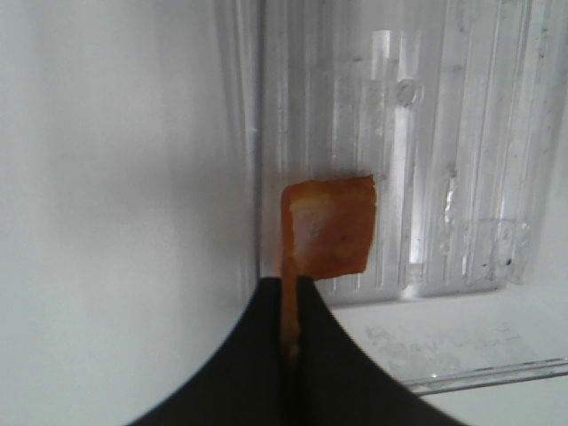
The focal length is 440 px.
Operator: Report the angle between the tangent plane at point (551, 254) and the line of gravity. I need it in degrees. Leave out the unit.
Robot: 90
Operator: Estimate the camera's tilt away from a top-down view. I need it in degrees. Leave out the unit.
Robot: 20
